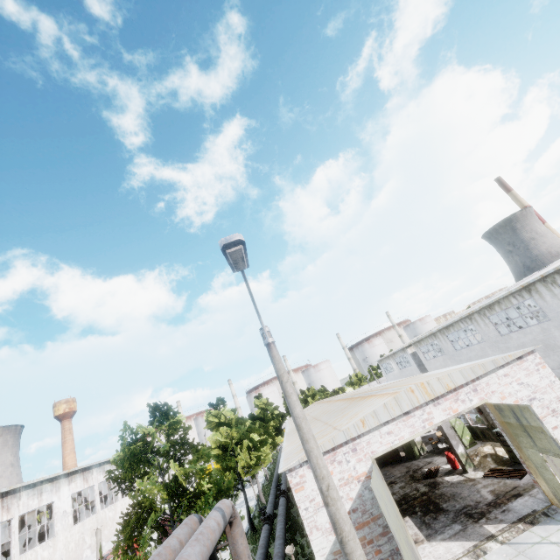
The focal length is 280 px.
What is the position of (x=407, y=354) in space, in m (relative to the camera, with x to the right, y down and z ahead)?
(21.19, 12.45, 46.59)

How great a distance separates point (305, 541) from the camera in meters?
15.9

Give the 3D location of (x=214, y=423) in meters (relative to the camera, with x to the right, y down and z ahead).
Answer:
(-5.58, 12.31, 23.95)

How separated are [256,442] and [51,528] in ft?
156

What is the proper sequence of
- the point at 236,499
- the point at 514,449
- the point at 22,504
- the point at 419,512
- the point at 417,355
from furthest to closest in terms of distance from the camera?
the point at 417,355 → the point at 236,499 → the point at 22,504 → the point at 419,512 → the point at 514,449

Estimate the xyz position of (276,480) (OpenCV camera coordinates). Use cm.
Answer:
(-40, 2051, 2859)

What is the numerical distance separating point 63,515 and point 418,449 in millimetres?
31452

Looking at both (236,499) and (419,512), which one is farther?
(236,499)

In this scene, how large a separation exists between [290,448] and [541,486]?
10691mm

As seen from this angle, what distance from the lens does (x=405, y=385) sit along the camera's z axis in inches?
550

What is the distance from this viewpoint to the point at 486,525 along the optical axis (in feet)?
36.6

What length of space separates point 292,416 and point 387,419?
763 centimetres

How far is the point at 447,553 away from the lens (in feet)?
35.0

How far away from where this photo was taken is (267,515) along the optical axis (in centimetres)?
1869

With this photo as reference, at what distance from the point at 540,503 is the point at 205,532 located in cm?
1310

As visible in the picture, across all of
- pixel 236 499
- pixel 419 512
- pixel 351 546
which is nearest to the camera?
pixel 351 546

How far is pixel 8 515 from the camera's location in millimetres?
20922

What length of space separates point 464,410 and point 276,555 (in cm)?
1130

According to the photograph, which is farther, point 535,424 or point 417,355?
point 417,355

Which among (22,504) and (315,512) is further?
(22,504)

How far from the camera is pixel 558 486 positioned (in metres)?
9.93

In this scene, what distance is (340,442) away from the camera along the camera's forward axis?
37.8 feet

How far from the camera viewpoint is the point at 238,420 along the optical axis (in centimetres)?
2392
